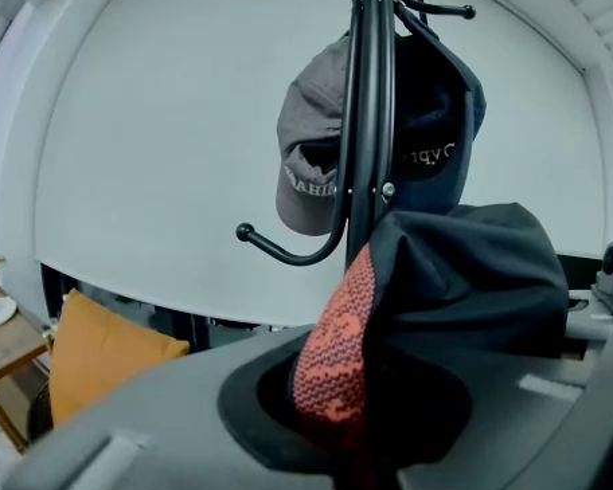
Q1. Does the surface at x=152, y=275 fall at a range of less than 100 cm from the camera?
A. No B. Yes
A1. B.

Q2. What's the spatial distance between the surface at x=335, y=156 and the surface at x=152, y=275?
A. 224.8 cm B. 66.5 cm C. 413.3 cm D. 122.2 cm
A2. B.

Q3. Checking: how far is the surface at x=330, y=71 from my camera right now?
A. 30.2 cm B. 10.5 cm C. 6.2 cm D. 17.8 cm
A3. D.

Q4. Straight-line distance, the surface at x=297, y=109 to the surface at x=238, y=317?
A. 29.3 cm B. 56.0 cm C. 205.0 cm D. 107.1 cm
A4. B.

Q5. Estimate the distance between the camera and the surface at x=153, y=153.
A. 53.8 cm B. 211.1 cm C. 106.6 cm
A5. A.

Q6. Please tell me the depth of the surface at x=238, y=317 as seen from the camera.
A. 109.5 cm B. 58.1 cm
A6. B.

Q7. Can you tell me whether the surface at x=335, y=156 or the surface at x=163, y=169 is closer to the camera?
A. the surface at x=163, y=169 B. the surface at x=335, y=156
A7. B.

